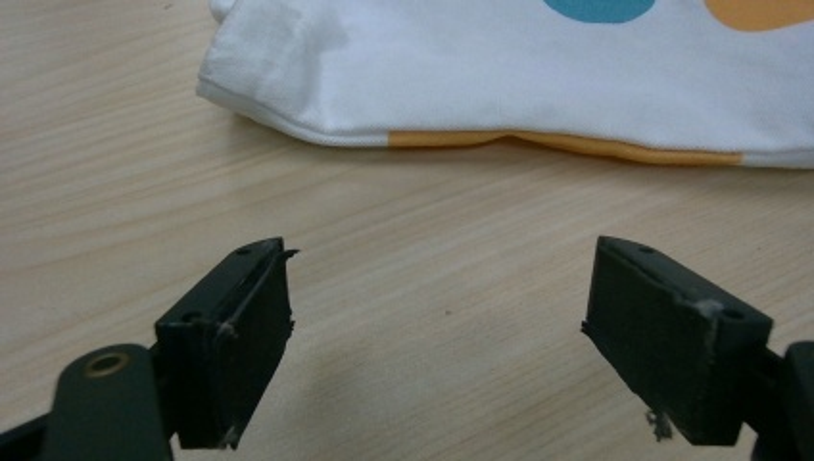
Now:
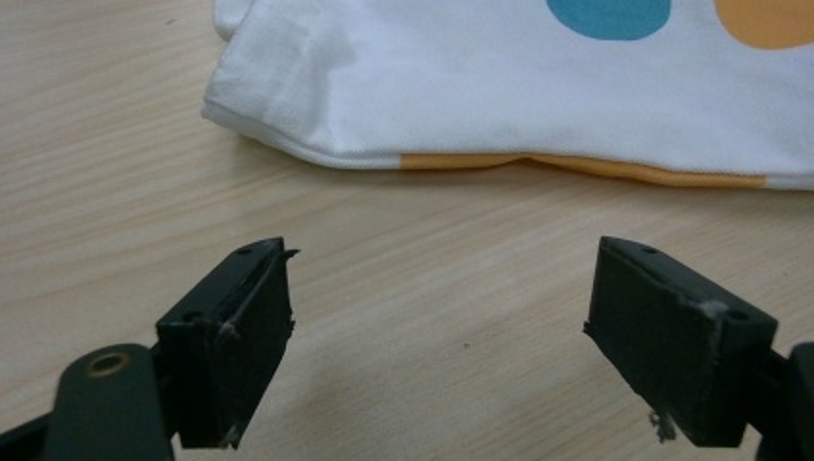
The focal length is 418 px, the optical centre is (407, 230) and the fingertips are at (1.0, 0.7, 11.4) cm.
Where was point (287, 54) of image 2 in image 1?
[279, 35]
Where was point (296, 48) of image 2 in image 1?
[289, 29]
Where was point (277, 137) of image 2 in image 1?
[269, 114]
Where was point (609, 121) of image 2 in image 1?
[591, 100]
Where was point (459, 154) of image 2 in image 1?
[445, 131]
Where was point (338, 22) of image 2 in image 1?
[331, 6]
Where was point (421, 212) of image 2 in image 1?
[408, 187]
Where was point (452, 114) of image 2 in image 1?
[438, 93]
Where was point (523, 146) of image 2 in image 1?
[506, 124]
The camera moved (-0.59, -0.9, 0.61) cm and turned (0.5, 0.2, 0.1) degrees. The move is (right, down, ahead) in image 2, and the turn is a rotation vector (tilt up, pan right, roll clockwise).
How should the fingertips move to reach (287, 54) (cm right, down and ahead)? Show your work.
In image 1: (279, 35)
Lens distortion: small
Without the rotation = (279, 35) rotated by (-0.5, -0.2, -0.1) degrees = (278, 39)
Shift in y = 39 - 54 = -15 px
Pixels from centre = 39 - 230 = -191 px
Depth = (focal length * move down - pixels from centre * move ahead) / shift = (418 * (-0.9) - (-191) * 0.61) / (-15) = (-376.2 - (-116.51)) / (-15) = -259.69 / (-15) = 17.3 cm
Right of the camera = (x - centre x) * depth / focal length = (287 - 407) * 17.3 / 418 = -5.0 cm
Down from the camera = (y - centre y) * depth / focal length = (54 - 230) * 17.3 / 418 = -7.3 cm
Offset = (right, down, depth) - fingertips = (-5.0, -7.3, 17.3) - (1.0, 0.7, 11.4) = (-6.0, -8.0, 5.9) cm
Between the fingers? no
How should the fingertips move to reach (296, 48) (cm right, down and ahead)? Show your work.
In image 1: (289, 29)
Lens distortion: small
Without the rotation = (289, 29) rotated by (-0.5, -0.2, -0.1) degrees = (288, 33)
Shift in y = 33 - 48 = -15 px
Pixels from centre = 33 - 230 = -197 px
Depth = (focal length * move down - pixels from centre * move ahead) / shift = (418 * (-0.9) - (-197) * 0.61) / (-15) = (-376.2 - (-120.17)) / (-15) = -256.03 / (-15) = 17.1 cm
Right of the camera = (x - centre x) * depth / focal length = (296 - 407) * 17.1 / 418 = -4.5 cm
Down from the camera = (y - centre y) * depth / focal length = (48 - 230) * 17.1 / 418 = -7.4 cm
Offset = (right, down, depth) - fingertips = (-4.5, -7.4, 17.1) - (1.0, 0.7, 11.4) = (-5.5, -8.1, 5.7) cm
Between the fingers? no
